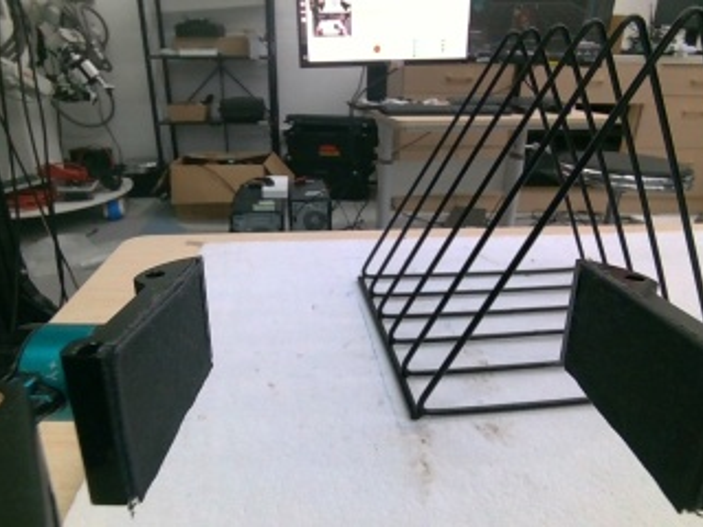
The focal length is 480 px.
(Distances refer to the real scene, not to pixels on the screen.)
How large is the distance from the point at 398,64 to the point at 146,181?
77.33 inches

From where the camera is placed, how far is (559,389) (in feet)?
0.844

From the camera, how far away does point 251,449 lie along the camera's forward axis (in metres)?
0.217

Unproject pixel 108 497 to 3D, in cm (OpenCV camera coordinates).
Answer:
(-3.7, 3.5, 7.1)

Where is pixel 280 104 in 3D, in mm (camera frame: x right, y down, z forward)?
(-470, -1045, 3113)

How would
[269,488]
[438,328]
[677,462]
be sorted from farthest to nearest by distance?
[438,328] > [269,488] > [677,462]

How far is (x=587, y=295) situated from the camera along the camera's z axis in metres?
0.098

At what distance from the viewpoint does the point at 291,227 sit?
1.766m

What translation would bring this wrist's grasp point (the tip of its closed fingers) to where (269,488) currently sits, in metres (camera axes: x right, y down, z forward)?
(-0.041, 0.086, 0.083)

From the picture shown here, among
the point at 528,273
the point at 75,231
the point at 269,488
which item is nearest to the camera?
the point at 269,488

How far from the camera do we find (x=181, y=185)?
2.529 meters

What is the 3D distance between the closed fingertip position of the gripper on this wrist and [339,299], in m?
0.240

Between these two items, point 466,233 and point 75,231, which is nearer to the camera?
point 466,233

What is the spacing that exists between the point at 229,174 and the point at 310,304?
2307 millimetres

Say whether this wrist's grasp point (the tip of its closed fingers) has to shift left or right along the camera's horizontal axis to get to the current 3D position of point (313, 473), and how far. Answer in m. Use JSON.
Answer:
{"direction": "left", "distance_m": 0.024}

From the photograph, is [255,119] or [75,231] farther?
[255,119]

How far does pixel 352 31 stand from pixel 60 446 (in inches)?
66.16

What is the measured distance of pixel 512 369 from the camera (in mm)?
272

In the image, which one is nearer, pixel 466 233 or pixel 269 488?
pixel 269 488

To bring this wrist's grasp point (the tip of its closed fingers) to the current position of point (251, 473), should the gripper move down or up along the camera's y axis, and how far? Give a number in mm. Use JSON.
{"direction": "down", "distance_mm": 83}

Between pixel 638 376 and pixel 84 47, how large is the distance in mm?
3179

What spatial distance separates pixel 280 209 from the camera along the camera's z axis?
156.5 centimetres

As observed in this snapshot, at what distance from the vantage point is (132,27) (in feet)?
9.532

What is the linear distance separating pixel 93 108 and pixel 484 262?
3.267 metres

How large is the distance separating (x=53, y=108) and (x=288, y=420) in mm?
2931

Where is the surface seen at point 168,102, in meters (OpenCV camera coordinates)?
(-1.219, -1.073, 3.128)

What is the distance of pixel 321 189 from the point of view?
1878 millimetres
